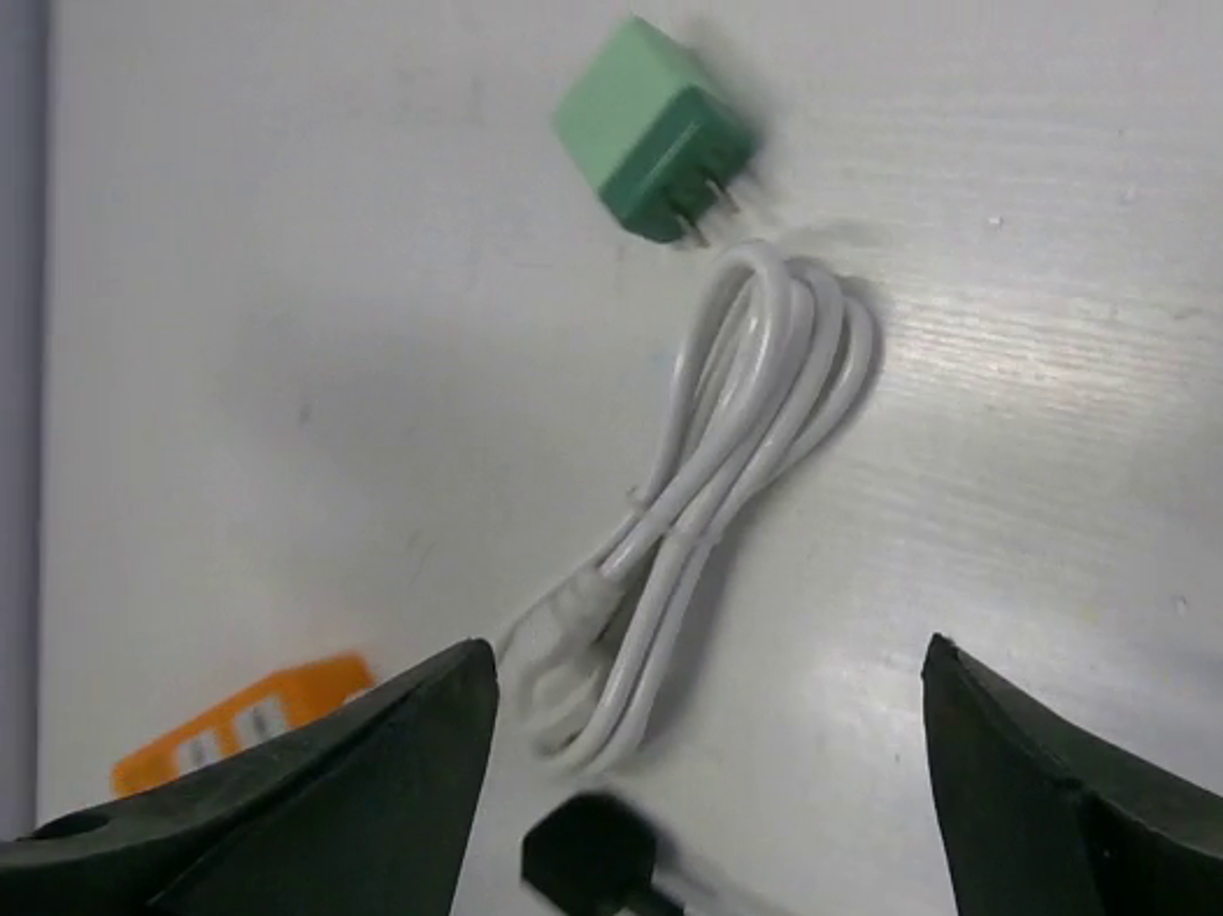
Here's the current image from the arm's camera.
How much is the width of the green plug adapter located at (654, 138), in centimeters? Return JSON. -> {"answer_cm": 5.1}
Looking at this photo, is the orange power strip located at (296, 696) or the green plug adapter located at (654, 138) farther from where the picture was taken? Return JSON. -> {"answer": "orange power strip"}
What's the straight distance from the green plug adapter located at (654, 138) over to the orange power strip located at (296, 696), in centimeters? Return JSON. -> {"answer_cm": 23.7}
